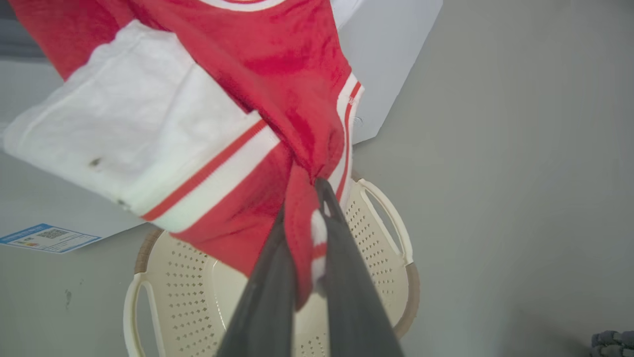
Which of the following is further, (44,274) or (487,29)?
(487,29)

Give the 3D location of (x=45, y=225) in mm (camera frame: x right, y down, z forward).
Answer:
(-355, 71, 305)

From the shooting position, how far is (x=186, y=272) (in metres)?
0.360

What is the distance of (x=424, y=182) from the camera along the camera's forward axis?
0.507 m

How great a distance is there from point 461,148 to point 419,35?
0.342 m

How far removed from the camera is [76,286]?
1.297 ft

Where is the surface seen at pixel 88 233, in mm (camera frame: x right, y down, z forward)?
(-350, 97, 366)

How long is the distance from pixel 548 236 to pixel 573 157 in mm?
229

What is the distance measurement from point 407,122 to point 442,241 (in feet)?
0.904

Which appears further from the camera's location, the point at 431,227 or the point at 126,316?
the point at 431,227

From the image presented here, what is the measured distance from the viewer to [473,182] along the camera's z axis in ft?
1.667

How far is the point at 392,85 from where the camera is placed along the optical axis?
14.50 inches

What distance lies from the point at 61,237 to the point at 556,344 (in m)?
0.803

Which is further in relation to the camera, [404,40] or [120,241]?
[120,241]

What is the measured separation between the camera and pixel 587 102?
0.623 meters

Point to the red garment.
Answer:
(277,60)

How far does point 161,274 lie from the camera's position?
306mm

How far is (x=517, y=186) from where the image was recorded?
50.6cm

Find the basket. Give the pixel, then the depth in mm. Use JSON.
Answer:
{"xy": [371, 233], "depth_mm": 345}
